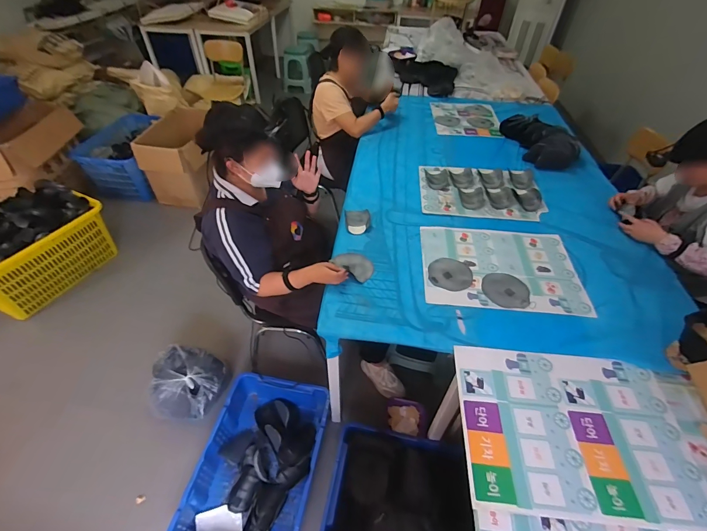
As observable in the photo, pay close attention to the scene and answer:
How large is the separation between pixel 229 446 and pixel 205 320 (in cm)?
75.7

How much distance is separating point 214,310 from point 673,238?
7.163 feet

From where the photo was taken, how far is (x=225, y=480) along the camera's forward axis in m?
1.47

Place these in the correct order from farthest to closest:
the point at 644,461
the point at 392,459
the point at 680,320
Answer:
the point at 392,459 → the point at 680,320 → the point at 644,461

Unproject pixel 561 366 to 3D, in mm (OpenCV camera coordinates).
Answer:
(595, 288, 980)

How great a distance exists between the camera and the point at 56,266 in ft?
6.85

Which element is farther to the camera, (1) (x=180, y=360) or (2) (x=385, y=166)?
(2) (x=385, y=166)

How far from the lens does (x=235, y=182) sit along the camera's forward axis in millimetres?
1194

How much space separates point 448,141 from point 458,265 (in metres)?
1.13

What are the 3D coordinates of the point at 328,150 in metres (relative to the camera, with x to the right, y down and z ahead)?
(-0.169, -0.769, 2.285)

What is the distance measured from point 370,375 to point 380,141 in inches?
51.92

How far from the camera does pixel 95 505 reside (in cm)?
140.9

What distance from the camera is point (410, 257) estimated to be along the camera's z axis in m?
1.29

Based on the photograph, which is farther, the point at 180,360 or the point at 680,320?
the point at 180,360

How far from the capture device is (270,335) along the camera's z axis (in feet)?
5.99

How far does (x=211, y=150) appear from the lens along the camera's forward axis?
1.16m

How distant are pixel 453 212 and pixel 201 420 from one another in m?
1.43

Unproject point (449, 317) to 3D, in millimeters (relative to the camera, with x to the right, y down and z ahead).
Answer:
(301, 164, 1072)

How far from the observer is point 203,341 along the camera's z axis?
1.97m

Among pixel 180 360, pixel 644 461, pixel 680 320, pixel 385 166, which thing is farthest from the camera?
pixel 385 166

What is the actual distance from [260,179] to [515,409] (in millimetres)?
1043

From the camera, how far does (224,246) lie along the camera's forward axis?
1171 millimetres

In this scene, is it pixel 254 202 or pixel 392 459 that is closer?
pixel 254 202
